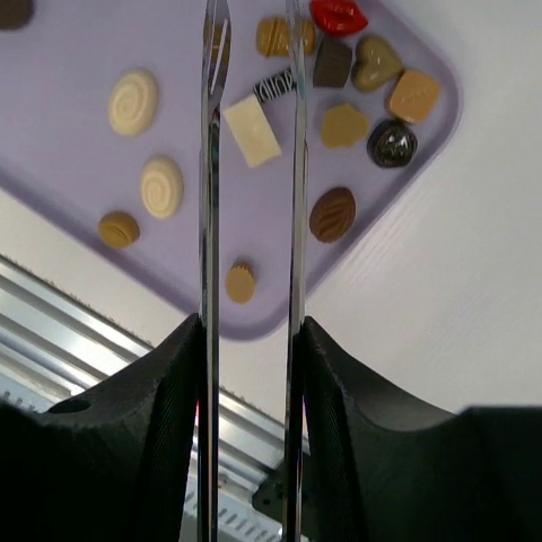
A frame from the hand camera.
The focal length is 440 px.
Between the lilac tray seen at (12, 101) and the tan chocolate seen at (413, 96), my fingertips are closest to the tan chocolate.
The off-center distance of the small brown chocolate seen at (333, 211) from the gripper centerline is 47 mm to the right.
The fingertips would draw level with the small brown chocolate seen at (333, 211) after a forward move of 116 mm.
